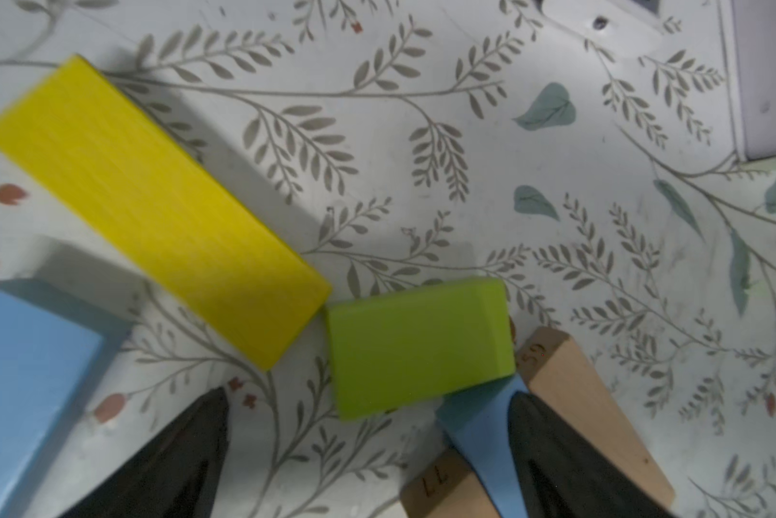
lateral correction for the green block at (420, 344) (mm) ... right: 14
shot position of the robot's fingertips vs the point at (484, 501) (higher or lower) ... higher
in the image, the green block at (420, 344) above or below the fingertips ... above
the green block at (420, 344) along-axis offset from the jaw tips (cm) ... 1.3
